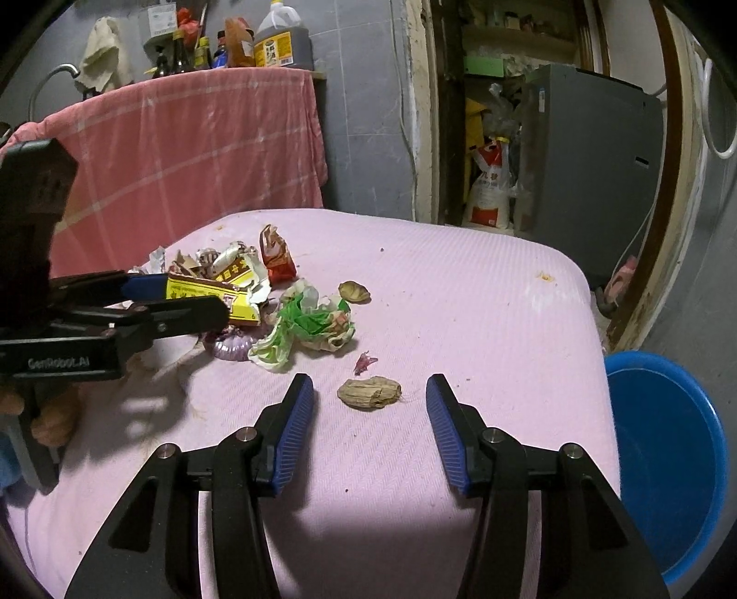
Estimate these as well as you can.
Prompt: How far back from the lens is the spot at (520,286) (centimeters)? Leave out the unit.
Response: 17.3

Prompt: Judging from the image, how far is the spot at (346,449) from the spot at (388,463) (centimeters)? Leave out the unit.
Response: 1.7

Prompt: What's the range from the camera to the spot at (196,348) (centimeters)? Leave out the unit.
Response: 14.3

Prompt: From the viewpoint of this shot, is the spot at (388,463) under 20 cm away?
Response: Yep.

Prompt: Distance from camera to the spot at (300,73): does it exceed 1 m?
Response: Nope.

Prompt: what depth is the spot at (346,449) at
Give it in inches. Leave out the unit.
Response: 3.9

